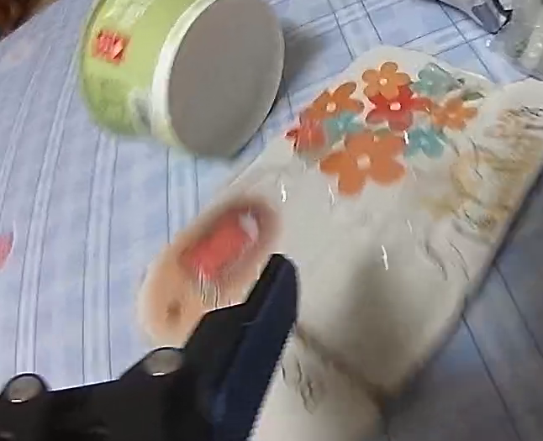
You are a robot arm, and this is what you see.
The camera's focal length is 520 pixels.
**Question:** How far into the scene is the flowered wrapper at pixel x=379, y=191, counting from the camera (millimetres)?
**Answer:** 186

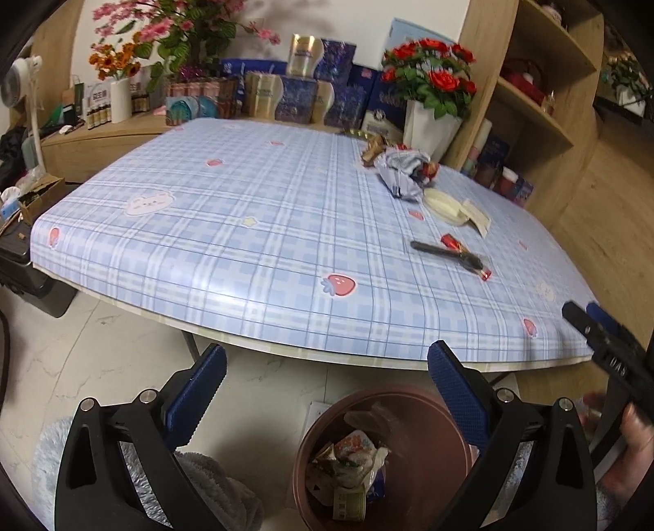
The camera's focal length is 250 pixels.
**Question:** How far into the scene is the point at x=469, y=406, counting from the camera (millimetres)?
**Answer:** 67

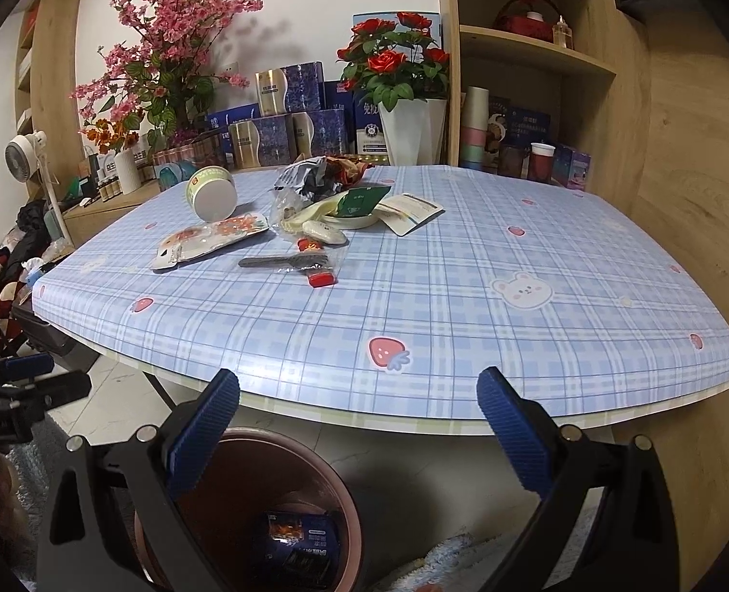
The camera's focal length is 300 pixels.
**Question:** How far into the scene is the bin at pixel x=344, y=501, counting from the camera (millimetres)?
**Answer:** 245

